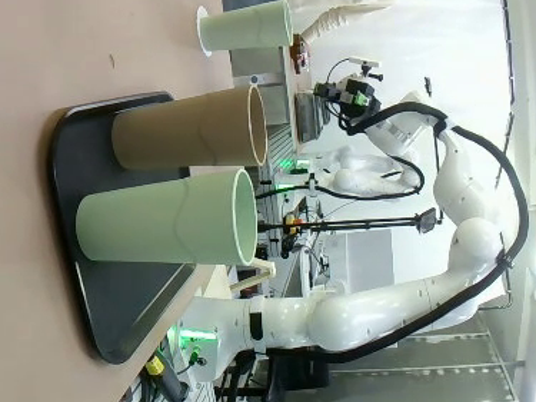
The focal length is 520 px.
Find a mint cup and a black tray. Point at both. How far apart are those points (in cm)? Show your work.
Mint cup: at (199, 218), depth: about 41.6 cm
Black tray: at (123, 296), depth: about 59.8 cm
Offset across the image: about 12.5 cm
Depth offset = 59.8 - 41.6 = 18.2 cm
Straight-line distance = sqrt(offset across the image^2 + depth offset^2) = sqrt(12.5^2 + 18.2^2) = 22.1 cm
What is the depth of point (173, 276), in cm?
70.5
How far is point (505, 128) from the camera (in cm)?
305.0
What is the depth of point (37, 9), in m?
0.414
